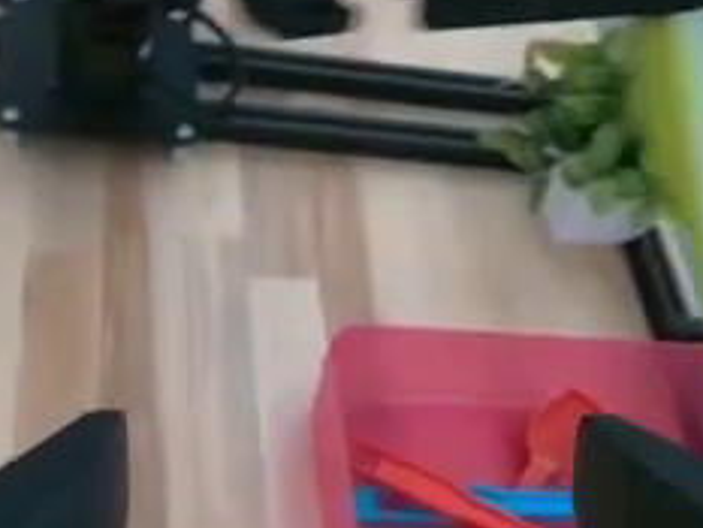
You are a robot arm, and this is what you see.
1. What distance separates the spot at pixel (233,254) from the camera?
59.4 centimeters
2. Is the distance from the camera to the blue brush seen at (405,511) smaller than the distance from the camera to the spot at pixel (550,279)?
yes
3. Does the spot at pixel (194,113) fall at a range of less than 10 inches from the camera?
no
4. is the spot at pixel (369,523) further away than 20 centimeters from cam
yes
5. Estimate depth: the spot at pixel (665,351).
57.6 centimeters
